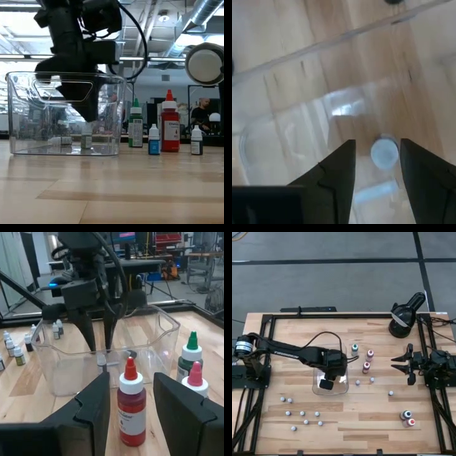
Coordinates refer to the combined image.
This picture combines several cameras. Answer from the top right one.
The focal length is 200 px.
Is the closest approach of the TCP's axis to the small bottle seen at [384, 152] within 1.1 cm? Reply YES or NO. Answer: NO.
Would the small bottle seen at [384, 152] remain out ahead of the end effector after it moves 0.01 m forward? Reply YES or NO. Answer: YES.
